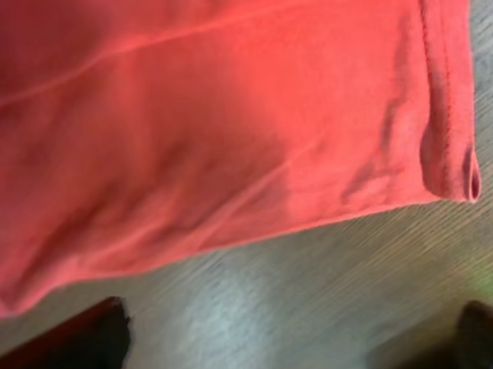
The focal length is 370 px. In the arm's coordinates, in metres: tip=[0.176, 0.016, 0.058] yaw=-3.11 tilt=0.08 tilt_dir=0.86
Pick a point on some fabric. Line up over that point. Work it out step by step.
Fabric: at (177, 117)
Going straight down, the gripper lands at: (302, 186)
Error right in the picture ≈ -0.050 m
Error up in the picture ≈ 0.030 m
Picture right, in the arm's axes = (cos(yaw), sin(yaw)) = (cos(-3.11), sin(-3.11)) = (-1.000, -0.032)
Picture up, in the arm's axes = (-sin(yaw), cos(yaw)) = (0.032, -1.000)
Move = error right · picture right + error up · picture up = -0.050 · (-1.000, -0.032) + 0.030 · (0.032, -1.000) = (0.051, -0.028) m
Goal = tip + move = (0.176, 0.016) + (0.051, -0.028) = (0.227, -0.012) m
Length of the move = √(0.051² + (-0.028)²) = 0.058 m
Already lined up (within 0.02 m)? 0.058 ≥ 0.02, so no
